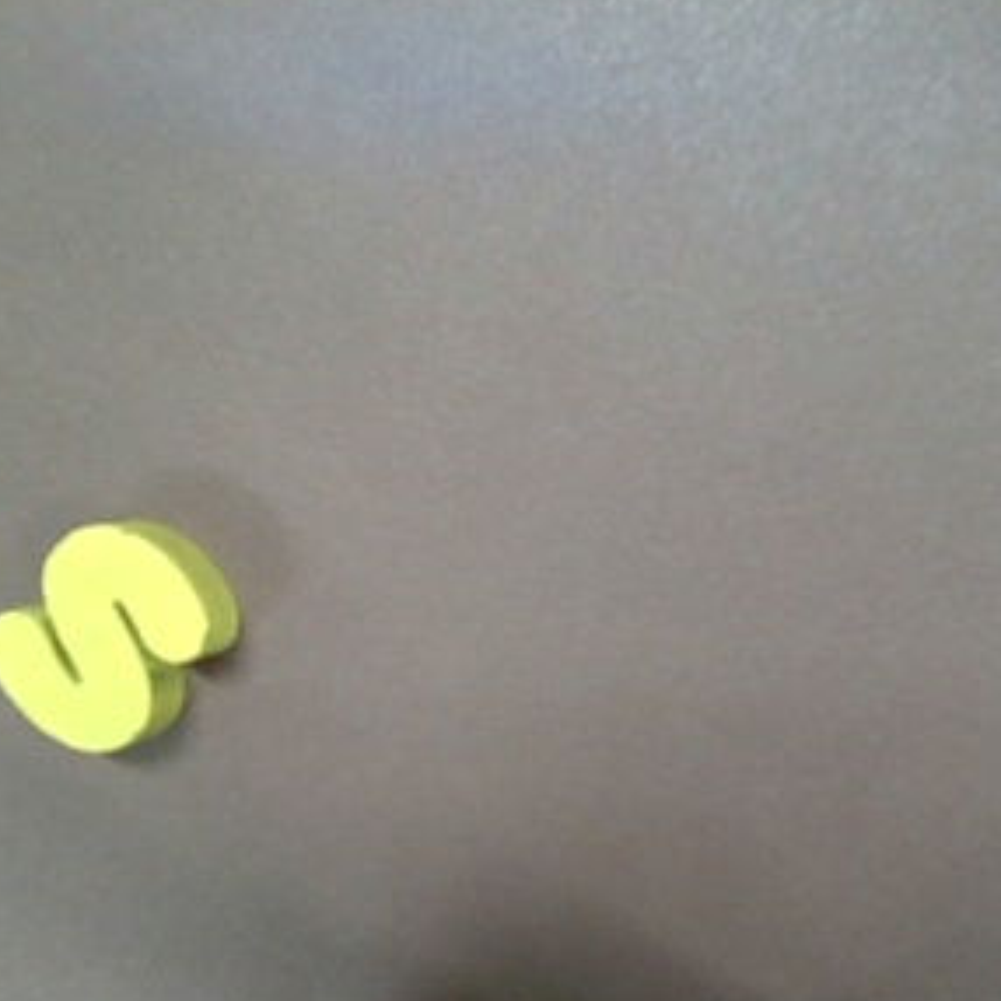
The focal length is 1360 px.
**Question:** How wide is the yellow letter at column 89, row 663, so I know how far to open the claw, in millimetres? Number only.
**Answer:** 26

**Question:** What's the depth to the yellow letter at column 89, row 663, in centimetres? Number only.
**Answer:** 14

